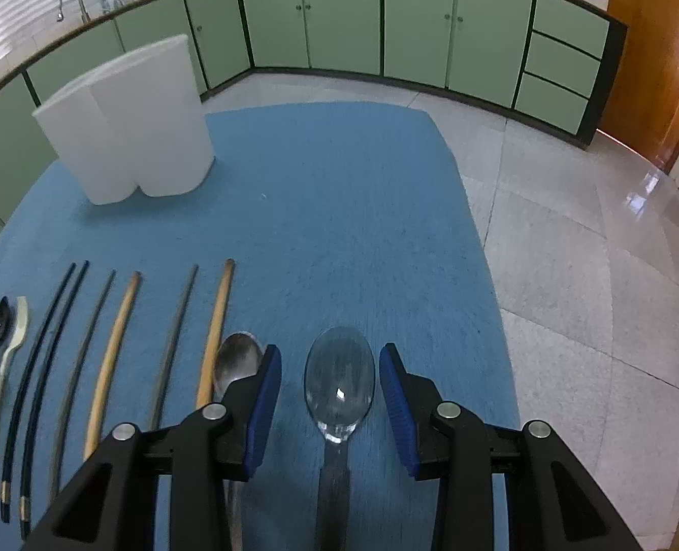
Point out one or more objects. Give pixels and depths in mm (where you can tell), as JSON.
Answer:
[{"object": "white holder", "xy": [126, 129], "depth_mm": 171}, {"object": "clear spoon", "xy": [339, 380]}]

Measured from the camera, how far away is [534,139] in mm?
1197

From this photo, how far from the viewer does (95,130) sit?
168mm

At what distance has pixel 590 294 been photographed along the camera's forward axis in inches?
28.47

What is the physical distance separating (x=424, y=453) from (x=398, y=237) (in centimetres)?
15.1

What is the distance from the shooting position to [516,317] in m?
0.70

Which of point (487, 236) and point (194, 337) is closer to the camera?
point (194, 337)

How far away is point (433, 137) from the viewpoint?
10.74 inches

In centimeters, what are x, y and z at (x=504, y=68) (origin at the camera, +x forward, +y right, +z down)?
(110.8, 81.3, -100.1)

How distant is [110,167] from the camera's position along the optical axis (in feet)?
0.67

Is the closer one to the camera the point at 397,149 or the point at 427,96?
the point at 397,149

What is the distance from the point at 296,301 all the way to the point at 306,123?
0.677 ft

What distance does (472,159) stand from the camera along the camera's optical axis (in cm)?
107.9

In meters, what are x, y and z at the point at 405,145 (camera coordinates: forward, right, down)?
(0.263, 0.060, -0.119)

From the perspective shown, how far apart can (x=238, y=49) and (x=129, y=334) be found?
7.012 feet

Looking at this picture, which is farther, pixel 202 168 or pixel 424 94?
pixel 424 94

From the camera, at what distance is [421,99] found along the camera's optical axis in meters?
1.40

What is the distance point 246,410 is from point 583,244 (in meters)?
1.16
